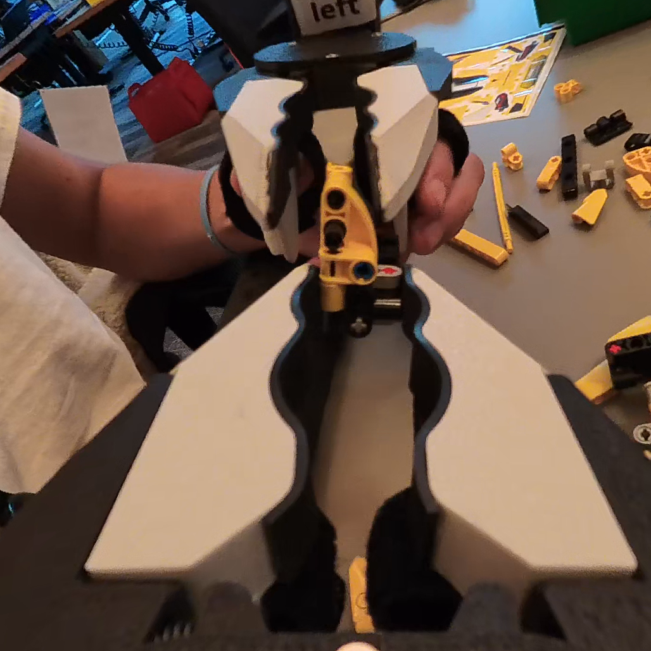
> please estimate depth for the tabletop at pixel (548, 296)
Somewhere near 10 in.
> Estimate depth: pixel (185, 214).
Looks like 16 in.
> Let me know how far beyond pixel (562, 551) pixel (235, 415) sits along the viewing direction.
Close to 1 in.
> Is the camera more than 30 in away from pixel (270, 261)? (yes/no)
No.
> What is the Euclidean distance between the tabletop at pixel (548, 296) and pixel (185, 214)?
The distance is about 11 in.
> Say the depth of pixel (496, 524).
3 in or so.
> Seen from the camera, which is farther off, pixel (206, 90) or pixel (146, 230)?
Looks like pixel (206, 90).
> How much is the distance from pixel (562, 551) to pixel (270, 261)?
Roughly 13 in in a straight line.
